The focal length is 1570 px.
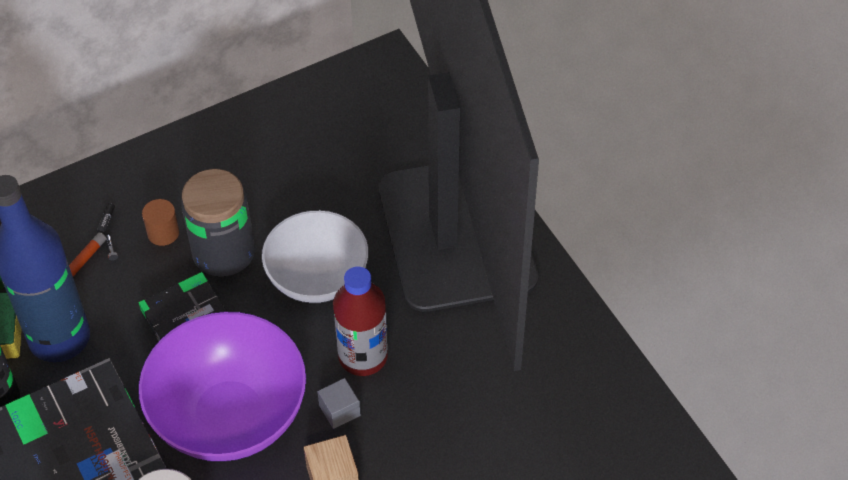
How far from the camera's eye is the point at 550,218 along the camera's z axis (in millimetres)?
3002

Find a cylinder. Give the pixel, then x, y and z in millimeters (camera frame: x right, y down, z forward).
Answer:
(160, 222), at (-330, -22, 1959)

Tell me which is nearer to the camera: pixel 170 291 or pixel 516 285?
pixel 516 285

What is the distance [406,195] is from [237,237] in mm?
242

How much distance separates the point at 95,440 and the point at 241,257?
12.03 inches

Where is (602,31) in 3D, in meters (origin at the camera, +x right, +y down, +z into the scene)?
(0.375, -0.438, 3.284)

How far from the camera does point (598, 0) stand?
3.337 metres

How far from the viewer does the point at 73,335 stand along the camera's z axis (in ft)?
6.127

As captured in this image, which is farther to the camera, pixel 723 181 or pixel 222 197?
pixel 723 181

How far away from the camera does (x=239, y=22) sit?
7.556ft

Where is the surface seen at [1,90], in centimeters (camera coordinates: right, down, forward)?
(-58.4, -20.7, 216.2)

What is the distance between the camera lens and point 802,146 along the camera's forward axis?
310.1 cm

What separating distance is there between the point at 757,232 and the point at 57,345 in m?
1.553

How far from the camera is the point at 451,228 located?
1.942 metres

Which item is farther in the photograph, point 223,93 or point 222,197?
point 223,93

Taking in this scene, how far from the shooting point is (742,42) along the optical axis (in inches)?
128.50

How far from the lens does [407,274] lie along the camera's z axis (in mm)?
1952

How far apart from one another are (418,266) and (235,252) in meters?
0.228

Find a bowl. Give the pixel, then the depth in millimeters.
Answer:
(313, 254), 1978 millimeters
